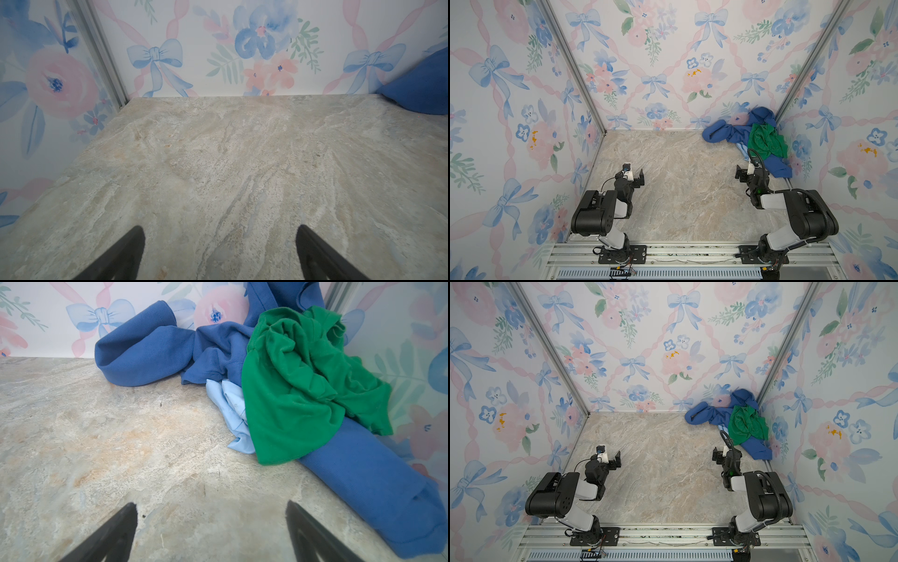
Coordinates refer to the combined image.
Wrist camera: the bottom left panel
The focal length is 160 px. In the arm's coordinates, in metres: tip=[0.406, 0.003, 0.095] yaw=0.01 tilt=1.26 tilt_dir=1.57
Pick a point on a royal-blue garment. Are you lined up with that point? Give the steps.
Royal-blue garment: at (150, 352)
Spot straight below the gripper: (209, 541)
Gap right in the image ≈ -0.113 m
Gap up in the image ≈ 0.250 m
Image right, in the arm's axes = (cos(yaw), sin(yaw)) = (cos(0.01), sin(0.01)) = (1.000, 0.010)
Image up, in the arm's axes = (-sin(yaw), cos(yaw)) = (-0.010, 1.000)
Move = gap right × image right + gap up × image up = -0.113 × (1.000, 0.010) + 0.250 × (-0.010, 1.000) = (-0.116, 0.249) m
Target = tip + move = (0.406, 0.003) + (-0.116, 0.249) = (0.290, 0.252) m
Distance to move = √((-0.116)² + 0.249²) = 0.275 m
Lined up (within 0.02 m)? 0.275 ≥ 0.02, so no
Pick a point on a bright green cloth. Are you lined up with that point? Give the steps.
Bright green cloth: at (297, 391)
Spot straight below the gripper: (209, 541)
Gap right in the image ≈ 0.110 m
Gap up in the image ≈ 0.138 m
Image right, in the arm's axes = (cos(yaw), sin(yaw)) = (cos(0.01), sin(0.01)) = (1.000, 0.010)
Image up, in the arm's axes = (-sin(yaw), cos(yaw)) = (-0.010, 1.000)
Move = gap right × image right + gap up × image up = 0.110 × (1.000, 0.010) + 0.138 × (-0.010, 1.000) = (0.109, 0.139) m
Target = tip + move = (0.406, 0.003) + (0.109, 0.139) = (0.515, 0.142) m
Distance to move = √(0.109² + 0.139²) = 0.177 m
Lined up (within 0.02 m)? 0.177 ≥ 0.02, so no
